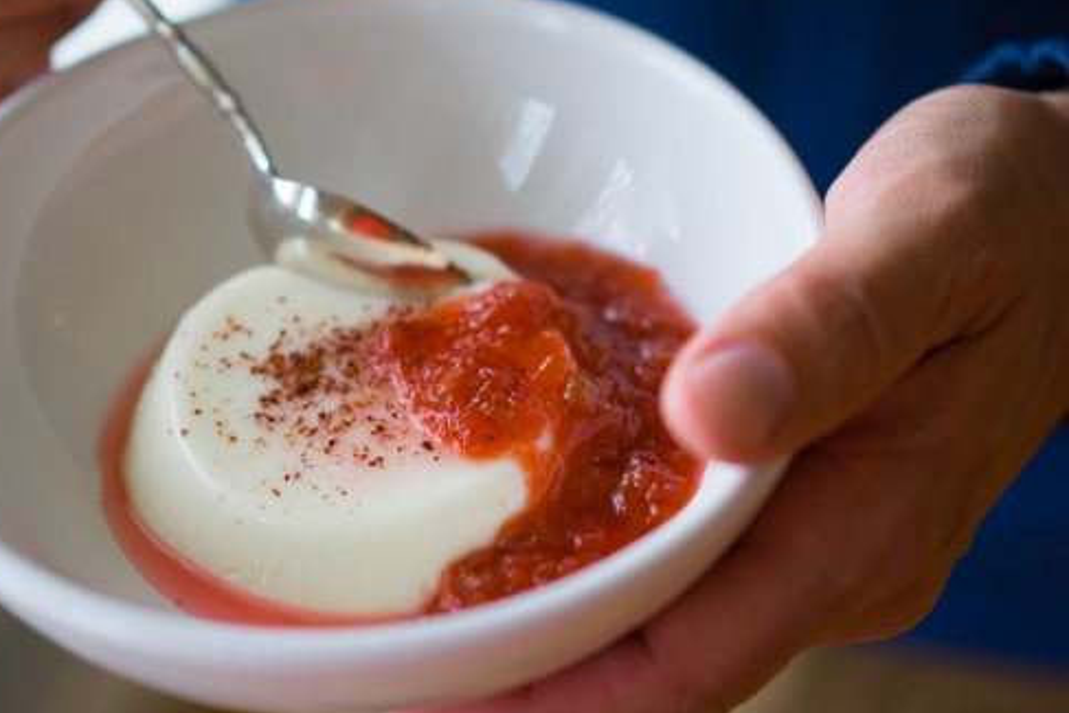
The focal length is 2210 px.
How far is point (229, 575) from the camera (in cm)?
35.7
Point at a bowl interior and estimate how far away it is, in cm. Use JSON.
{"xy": [332, 115], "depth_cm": 43.6}
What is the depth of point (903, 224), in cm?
32.9
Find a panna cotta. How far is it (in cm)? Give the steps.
Location: (308, 450)
Endpoints: (167, 349), (453, 560)
Apparent span = sqrt((453 - 167)**2 + (560 - 349)**2) = 355 px
Physical span ~ 5.9 cm
Depth = focal length * physical span / apparent span = 2210 * 5.9 / 355 = 36.7 cm
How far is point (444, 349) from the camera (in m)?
0.382
